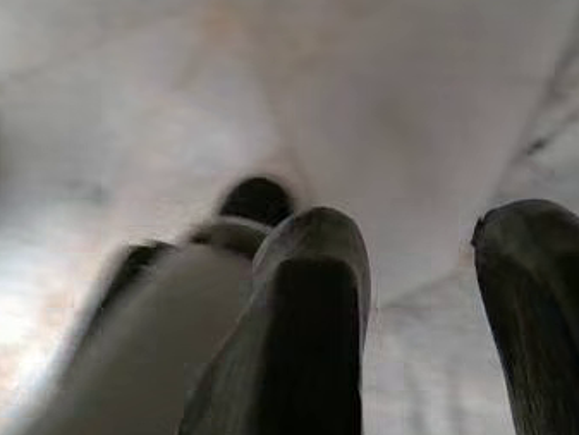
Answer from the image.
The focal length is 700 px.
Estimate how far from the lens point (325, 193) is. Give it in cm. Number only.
62
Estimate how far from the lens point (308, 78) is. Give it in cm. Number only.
60
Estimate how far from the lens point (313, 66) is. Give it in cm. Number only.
60
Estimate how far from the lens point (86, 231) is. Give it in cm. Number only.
63
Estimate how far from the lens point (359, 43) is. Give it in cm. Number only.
60
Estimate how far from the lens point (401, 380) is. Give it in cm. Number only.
64
